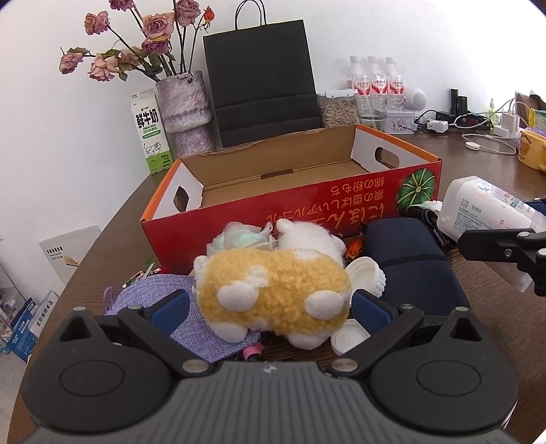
* **depth to the spot at pixel (x=372, y=99):** 56.8 centimeters
* **estimated depth of the spot at pixel (x=269, y=19):** 54.0 centimeters
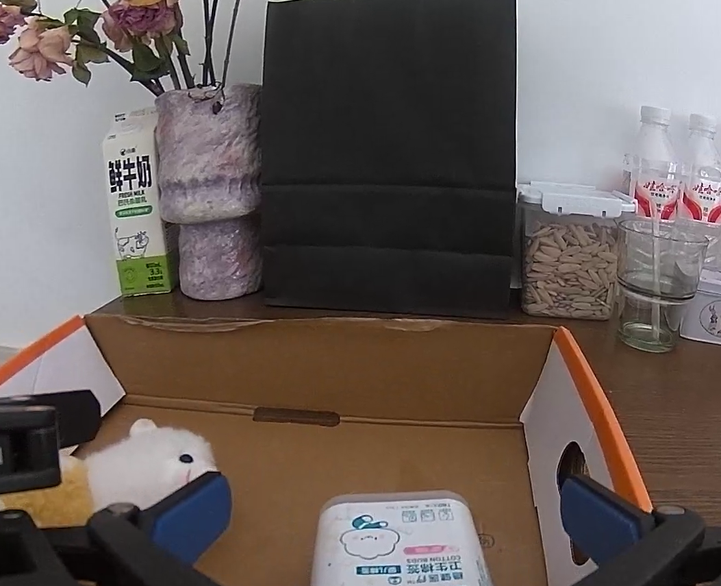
* **depth to the spot at pixel (x=671, y=515):** 7.5 centimeters
* **estimated depth of the spot at pixel (x=685, y=64):** 45.7 centimeters
